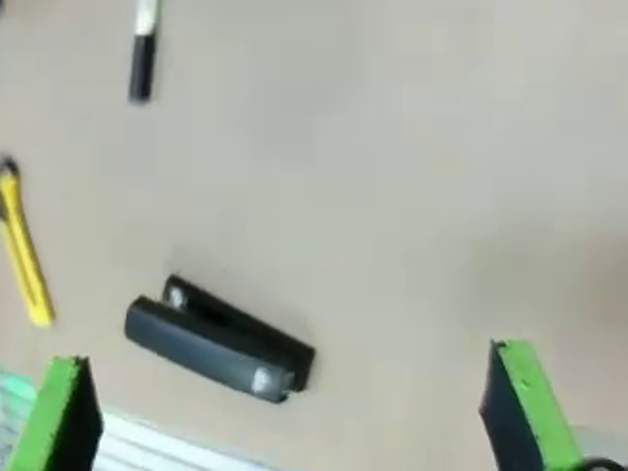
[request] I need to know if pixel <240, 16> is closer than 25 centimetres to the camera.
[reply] No
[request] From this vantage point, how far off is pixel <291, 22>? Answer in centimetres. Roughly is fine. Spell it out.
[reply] Thirty-nine centimetres
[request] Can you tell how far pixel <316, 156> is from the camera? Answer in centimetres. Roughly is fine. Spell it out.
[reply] Forty centimetres
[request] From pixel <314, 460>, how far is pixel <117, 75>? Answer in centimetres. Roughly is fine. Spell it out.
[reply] Thirty centimetres
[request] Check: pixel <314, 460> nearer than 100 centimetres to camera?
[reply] Yes
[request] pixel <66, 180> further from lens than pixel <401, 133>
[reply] Yes
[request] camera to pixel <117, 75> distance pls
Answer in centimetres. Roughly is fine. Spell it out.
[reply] Forty-seven centimetres
